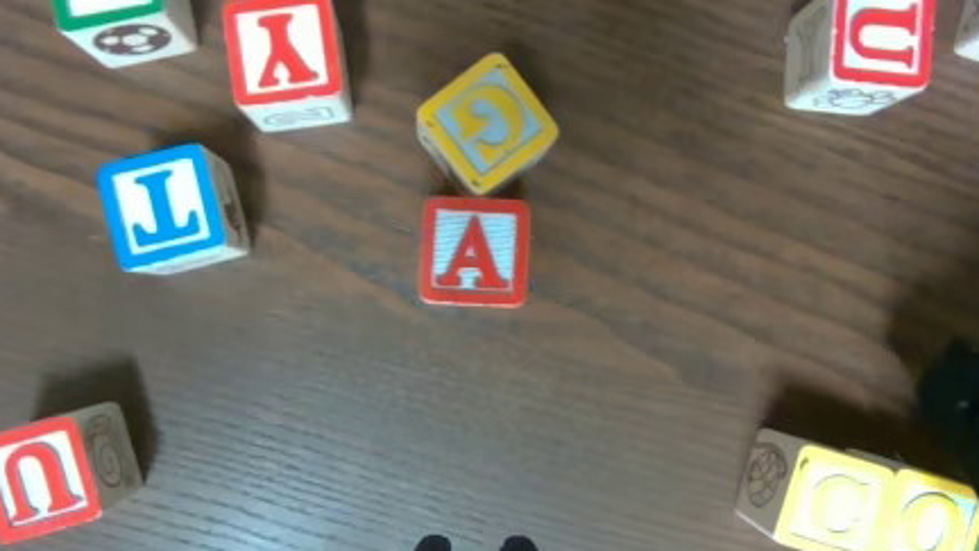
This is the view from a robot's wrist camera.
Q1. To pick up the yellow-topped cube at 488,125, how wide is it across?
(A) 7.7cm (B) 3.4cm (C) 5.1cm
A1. B

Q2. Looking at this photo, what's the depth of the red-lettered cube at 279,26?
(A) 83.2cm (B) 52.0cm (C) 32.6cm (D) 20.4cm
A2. D

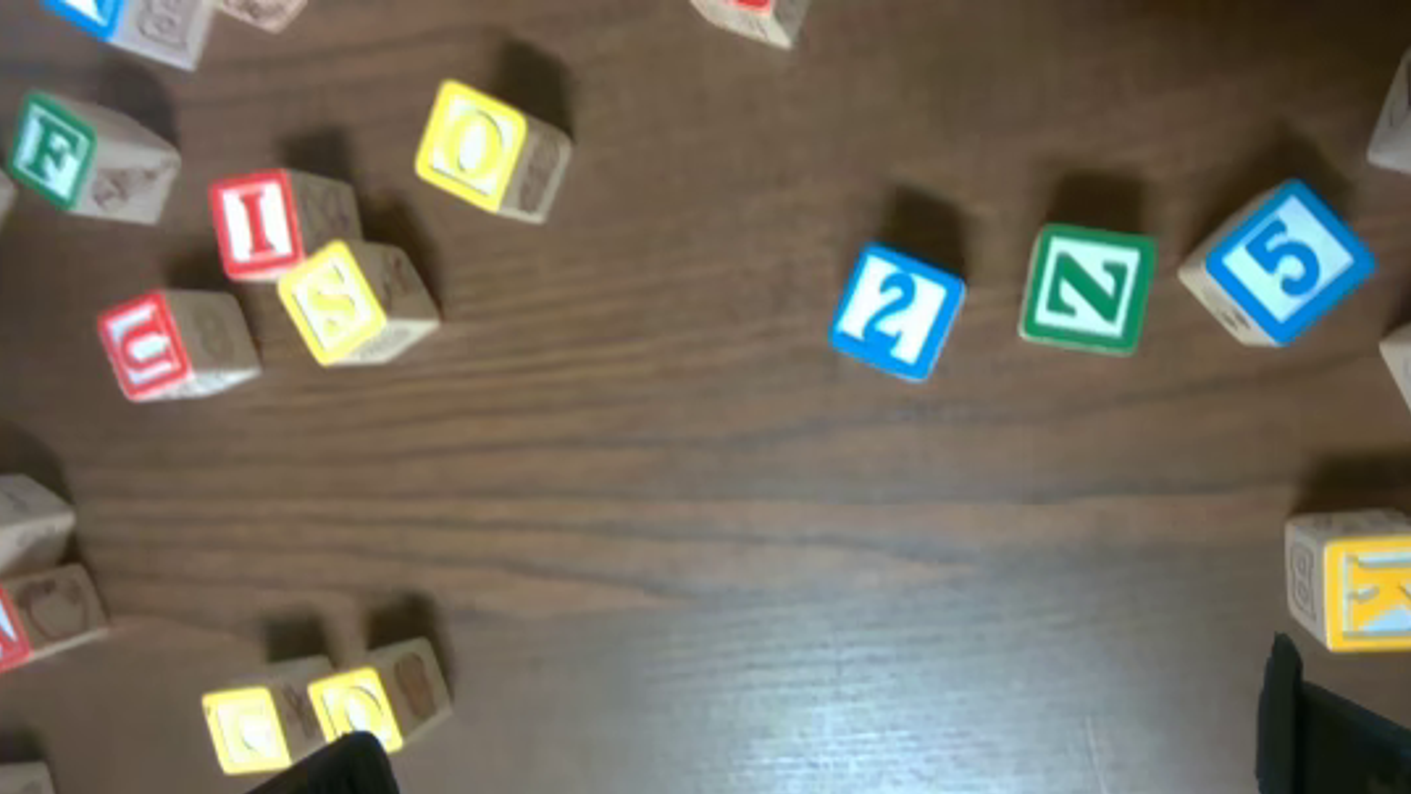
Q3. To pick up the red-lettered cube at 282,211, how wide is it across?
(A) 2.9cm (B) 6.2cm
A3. A

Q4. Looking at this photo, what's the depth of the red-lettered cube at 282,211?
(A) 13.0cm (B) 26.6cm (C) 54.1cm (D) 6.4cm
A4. B

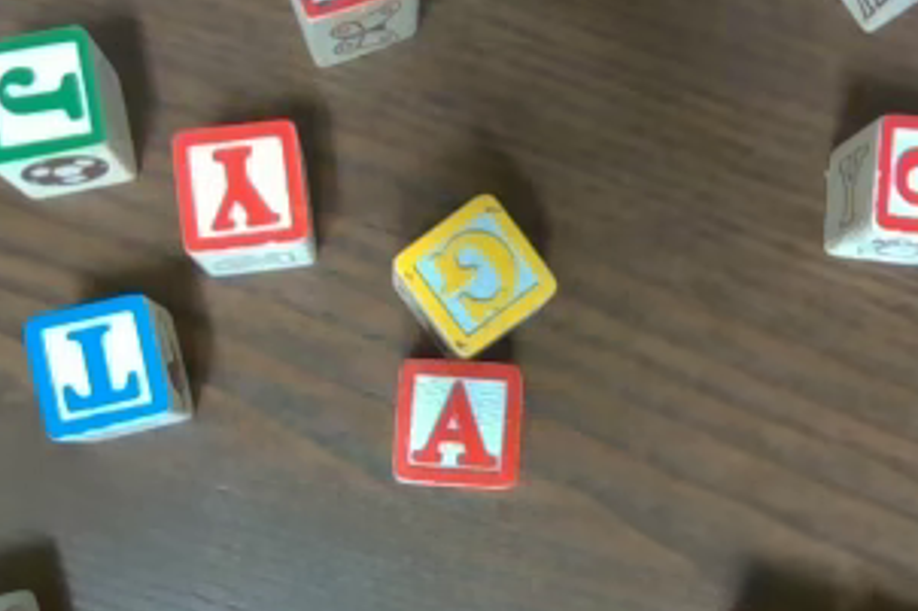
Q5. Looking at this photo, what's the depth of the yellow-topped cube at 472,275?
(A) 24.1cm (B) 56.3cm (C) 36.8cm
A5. A

